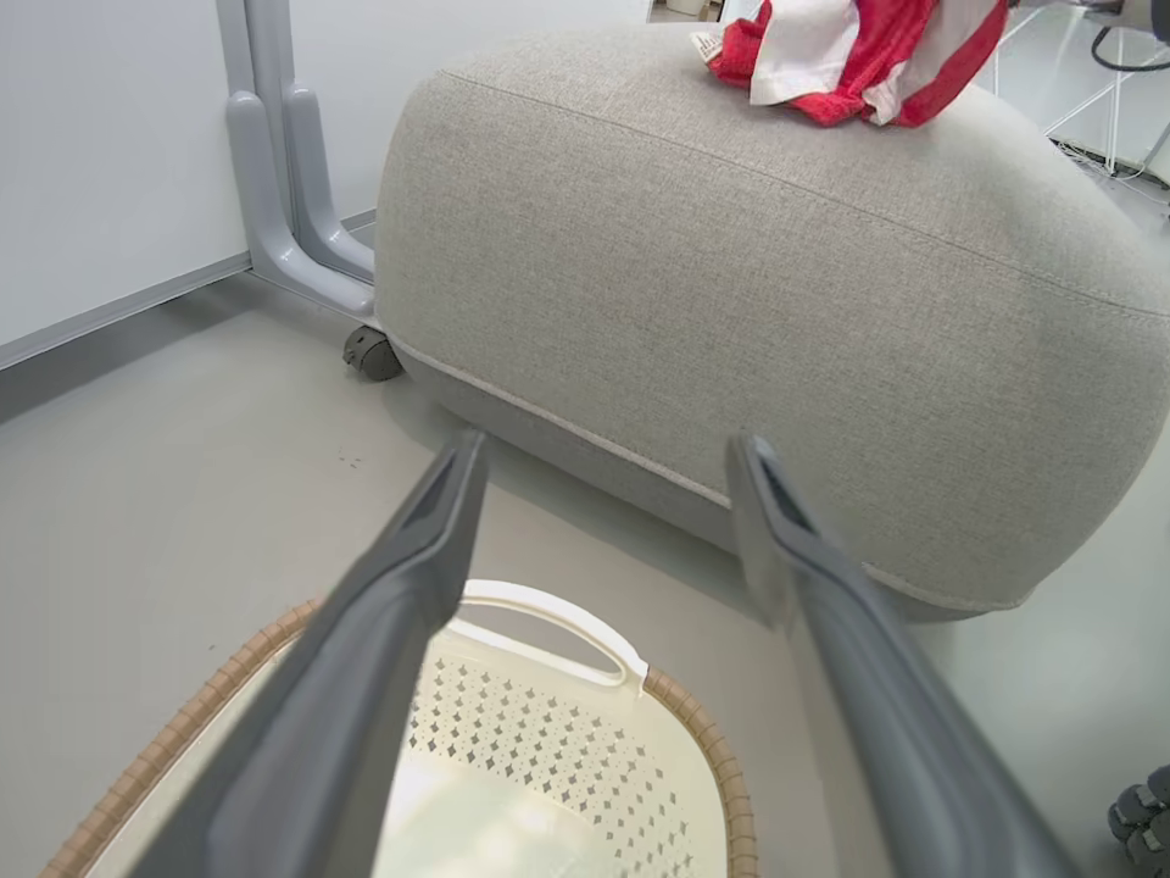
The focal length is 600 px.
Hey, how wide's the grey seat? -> Best guess: 30.0 centimetres.
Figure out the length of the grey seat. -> Maybe 52.4 centimetres.
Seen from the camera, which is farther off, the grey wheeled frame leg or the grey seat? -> The grey wheeled frame leg is more distant.
